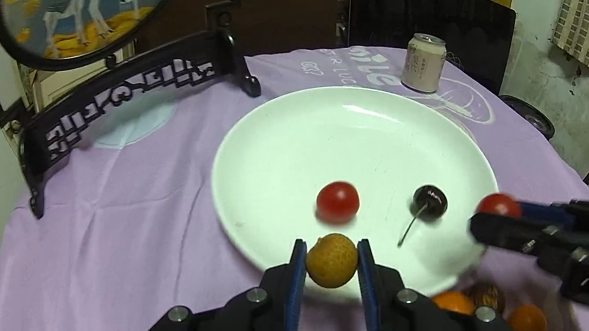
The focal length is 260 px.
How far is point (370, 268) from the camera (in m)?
0.095
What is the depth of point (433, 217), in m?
0.207
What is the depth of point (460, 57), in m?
1.078
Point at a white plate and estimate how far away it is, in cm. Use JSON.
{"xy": [383, 143], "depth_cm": 28.3}
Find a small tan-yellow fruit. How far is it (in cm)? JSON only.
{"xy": [333, 258], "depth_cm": 10.7}
